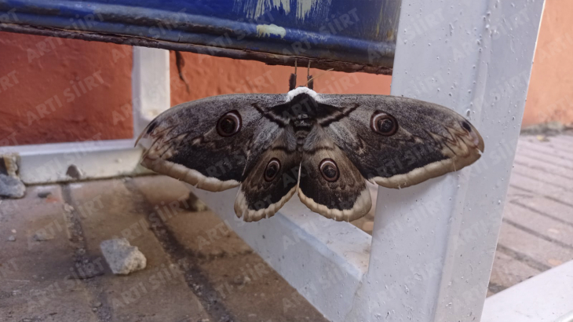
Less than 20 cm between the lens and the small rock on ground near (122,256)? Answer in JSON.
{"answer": false}
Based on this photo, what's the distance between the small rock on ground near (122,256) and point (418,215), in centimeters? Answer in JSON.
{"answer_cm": 19.2}
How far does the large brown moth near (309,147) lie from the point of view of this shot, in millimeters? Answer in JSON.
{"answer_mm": 278}
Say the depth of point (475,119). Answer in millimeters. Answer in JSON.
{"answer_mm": 252}
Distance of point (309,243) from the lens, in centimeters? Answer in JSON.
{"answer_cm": 32.3}
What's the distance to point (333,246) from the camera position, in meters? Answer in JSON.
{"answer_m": 0.313}
